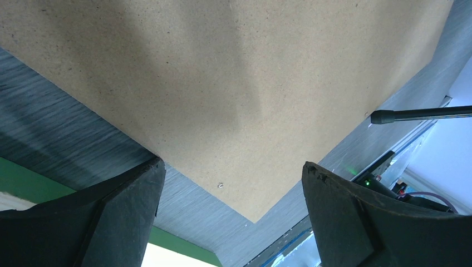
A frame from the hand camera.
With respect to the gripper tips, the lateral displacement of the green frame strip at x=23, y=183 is 8.9 centimetres to the left.
